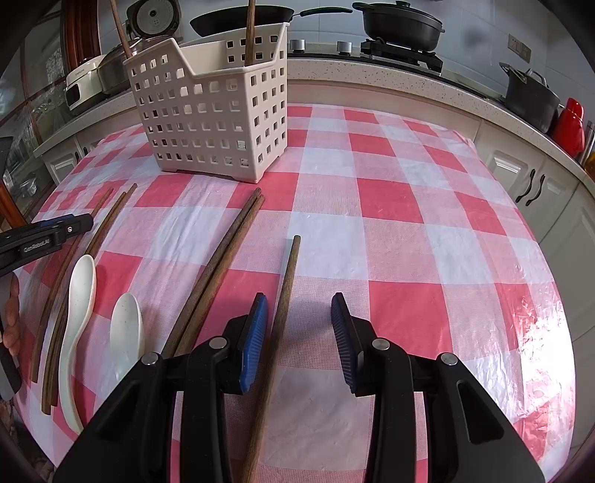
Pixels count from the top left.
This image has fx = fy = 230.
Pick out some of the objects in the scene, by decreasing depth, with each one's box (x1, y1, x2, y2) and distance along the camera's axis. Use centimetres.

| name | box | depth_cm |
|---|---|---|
| beige plastic basket | [124, 23, 289, 182] | 15.5 |
| brown wooden chopstick | [175, 194, 265, 356] | 11.3 |
| brown wooden chopstick | [242, 235, 301, 483] | 11.0 |
| white spoon | [110, 293, 144, 382] | 9.8 |

